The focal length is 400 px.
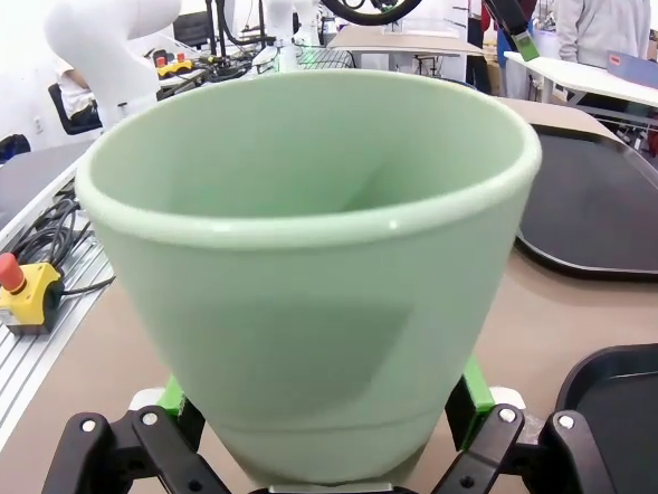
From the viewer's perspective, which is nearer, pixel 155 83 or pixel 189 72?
pixel 155 83

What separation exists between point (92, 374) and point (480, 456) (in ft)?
0.75

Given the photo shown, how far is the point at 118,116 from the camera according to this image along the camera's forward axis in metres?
0.54

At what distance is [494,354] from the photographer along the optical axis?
0.22 meters

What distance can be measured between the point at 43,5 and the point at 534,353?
3.54 meters

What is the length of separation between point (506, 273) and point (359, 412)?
238mm

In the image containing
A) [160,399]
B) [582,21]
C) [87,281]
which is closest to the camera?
[160,399]

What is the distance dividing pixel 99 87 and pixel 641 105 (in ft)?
5.50

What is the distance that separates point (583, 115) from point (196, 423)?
2.636 ft

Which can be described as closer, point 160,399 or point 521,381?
point 160,399

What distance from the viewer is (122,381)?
8.33 inches

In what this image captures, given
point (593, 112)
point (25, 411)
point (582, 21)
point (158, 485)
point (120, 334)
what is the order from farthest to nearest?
point (582, 21) → point (593, 112) → point (120, 334) → point (25, 411) → point (158, 485)

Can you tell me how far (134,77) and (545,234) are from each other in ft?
1.87

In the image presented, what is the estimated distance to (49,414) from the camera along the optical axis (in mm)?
186

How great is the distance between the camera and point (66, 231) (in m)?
0.55

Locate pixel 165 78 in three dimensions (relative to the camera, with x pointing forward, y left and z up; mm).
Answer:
(1566, 715, 739)

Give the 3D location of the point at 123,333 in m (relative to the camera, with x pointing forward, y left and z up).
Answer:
(0.244, 0.139, -0.058)

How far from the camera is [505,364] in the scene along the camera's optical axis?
21.2 centimetres

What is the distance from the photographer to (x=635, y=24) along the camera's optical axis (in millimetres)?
1237

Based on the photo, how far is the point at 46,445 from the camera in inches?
6.65

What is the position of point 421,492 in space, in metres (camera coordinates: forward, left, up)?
(0.155, -0.042, -0.110)

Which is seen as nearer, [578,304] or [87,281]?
[578,304]

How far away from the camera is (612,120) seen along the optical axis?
121.1 cm
